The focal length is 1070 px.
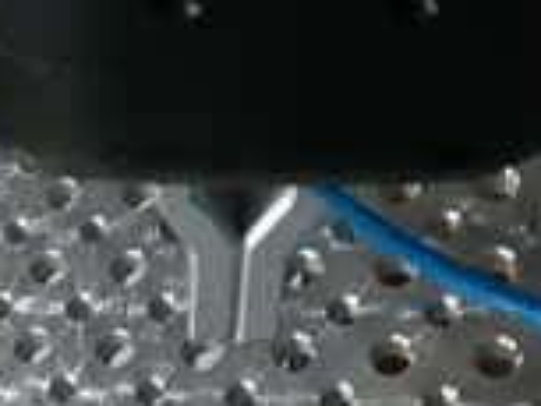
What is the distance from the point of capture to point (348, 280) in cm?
23.2

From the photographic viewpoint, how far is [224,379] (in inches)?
8.89

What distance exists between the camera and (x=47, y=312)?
24.3 centimetres

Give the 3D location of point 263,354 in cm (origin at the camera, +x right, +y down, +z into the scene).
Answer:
(-0.1, 3.2, 22.7)

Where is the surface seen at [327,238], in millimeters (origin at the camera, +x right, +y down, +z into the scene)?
(12, 8, 238)

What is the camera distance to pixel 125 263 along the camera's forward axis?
24.6cm

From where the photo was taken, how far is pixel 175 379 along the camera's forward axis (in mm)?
228

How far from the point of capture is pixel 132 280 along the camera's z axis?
24.4cm

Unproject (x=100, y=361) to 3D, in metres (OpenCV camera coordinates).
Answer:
(-0.037, 0.035, 0.234)

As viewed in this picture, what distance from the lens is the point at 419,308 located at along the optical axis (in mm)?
226

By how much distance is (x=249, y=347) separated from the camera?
0.23 metres

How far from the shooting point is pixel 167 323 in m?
0.23

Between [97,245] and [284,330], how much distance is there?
0.166ft

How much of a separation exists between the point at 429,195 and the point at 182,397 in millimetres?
69
